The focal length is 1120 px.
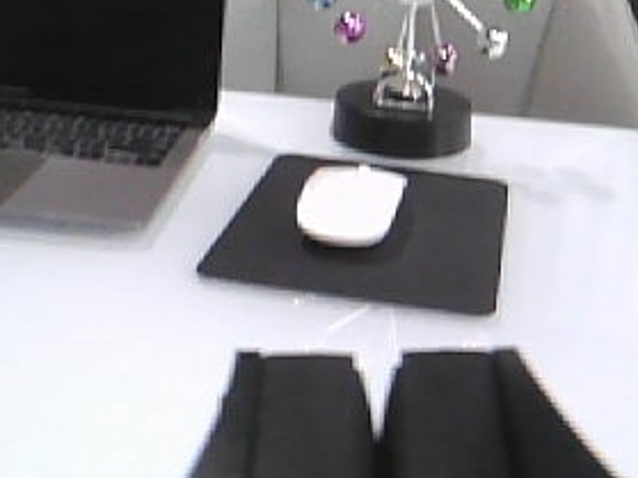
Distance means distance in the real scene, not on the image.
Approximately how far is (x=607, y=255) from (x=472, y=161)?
165 millimetres

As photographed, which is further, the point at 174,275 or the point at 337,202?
the point at 337,202

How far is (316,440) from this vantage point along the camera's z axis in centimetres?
10.1

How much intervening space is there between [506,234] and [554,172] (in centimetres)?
12.7

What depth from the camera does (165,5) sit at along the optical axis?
0.816 meters

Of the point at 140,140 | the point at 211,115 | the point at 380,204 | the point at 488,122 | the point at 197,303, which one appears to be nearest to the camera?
the point at 197,303

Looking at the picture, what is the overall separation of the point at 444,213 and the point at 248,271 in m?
0.155

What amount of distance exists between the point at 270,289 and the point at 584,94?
484 mm

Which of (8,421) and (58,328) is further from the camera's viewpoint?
(58,328)

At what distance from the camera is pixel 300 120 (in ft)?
2.861

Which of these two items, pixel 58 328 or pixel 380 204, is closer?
pixel 58 328

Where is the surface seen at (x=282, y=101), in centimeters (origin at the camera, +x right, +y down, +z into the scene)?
(-3.0, -11.2, 91.1)

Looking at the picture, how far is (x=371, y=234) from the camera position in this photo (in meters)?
0.640

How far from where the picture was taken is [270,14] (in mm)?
1068

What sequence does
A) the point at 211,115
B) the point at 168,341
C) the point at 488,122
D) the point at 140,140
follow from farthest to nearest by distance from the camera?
1. the point at 488,122
2. the point at 211,115
3. the point at 140,140
4. the point at 168,341

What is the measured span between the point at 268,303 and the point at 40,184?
186 mm

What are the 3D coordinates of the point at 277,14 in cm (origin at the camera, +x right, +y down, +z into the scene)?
(-4.0, -21.6, 107.3)

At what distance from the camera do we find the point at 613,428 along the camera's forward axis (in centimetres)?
50.6

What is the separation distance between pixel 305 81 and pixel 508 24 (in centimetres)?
20.4

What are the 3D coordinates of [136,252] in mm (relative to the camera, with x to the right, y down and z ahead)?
(-102, 7, 636)

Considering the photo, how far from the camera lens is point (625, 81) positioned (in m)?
0.954

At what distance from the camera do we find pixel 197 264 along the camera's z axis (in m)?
0.628

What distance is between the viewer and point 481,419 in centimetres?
10.5
